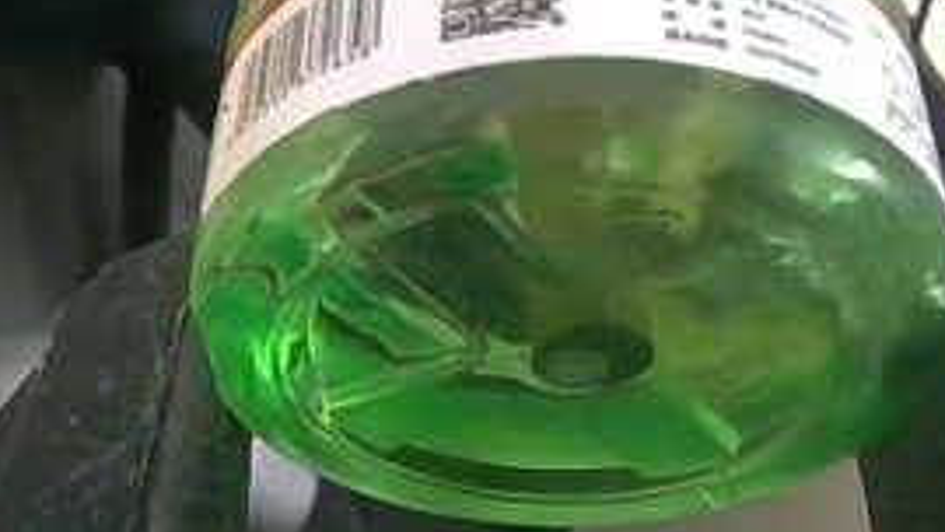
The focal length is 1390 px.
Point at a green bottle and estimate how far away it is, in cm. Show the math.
Pixel: (579, 236)
Edges: (227, 73), (940, 182)
Span in pixels = √((940 − 227)² + (182 − 73)²) = 721 px
True span ≈ 3.9 cm
Depth = focal length × true span / span in pixels = 1390 × 3.9 / 721 = 7.5 cm
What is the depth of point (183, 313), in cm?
7.6
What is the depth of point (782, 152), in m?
0.066
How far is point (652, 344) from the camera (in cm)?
7.7
